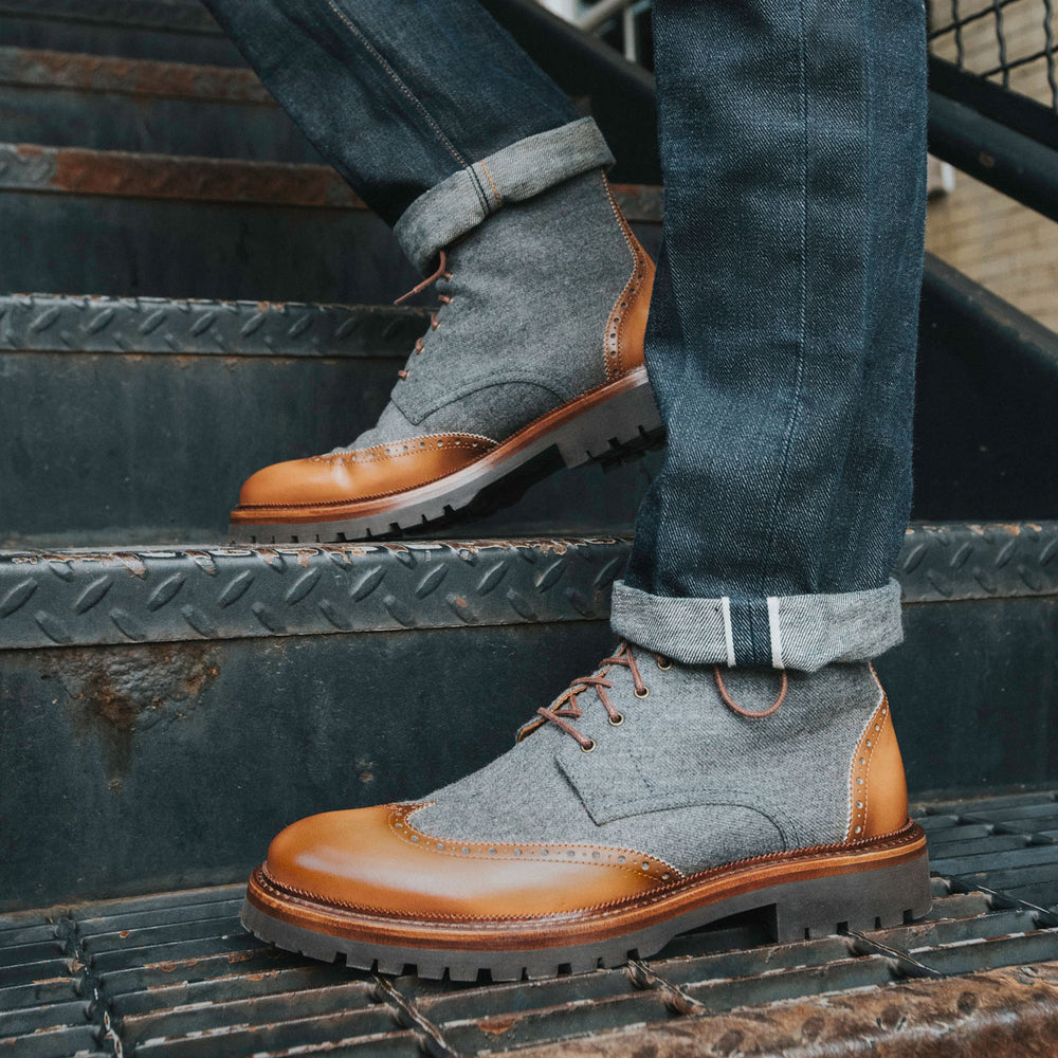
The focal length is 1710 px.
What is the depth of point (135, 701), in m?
0.845
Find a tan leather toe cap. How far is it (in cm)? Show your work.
Pixel: (449, 869)
Edge pixels: (268, 856), (674, 878)
Apparent span = √((674 − 268)² + (878 − 856)²) = 407 px
Real span ≈ 17.6 cm
Depth = focal length × real span / apparent span = 1710 × 17.6 / 407 = 73.9 cm
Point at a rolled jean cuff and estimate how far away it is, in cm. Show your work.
Pixel: (761, 626)
Edge pixels: (610, 622), (903, 628)
Apparent span = √((903 − 610)² + (628 − 622)²) = 293 px
Real span ≈ 13.1 cm
Depth = focal length × real span / apparent span = 1710 × 13.1 / 293 = 76.5 cm
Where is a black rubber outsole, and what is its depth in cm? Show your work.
Pixel: (770, 903)
Edge pixels: (262, 940), (929, 897)
Apparent span = √((929 − 262)² + (940 − 897)²) = 668 px
Real span ≈ 29.8 cm
Depth = focal length × real span / apparent span = 1710 × 29.8 / 668 = 76.3 cm
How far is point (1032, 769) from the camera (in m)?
1.016
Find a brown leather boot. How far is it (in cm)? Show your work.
Pixel: (618, 832)
Edge pixels: (242, 916), (898, 768)
Apparent span = √((898 − 242)² + (916 − 768)²) = 672 px
Real span ≈ 30.1 cm
Depth = focal length × real span / apparent span = 1710 × 30.1 / 672 = 76.6 cm
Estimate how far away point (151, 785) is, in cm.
84.6
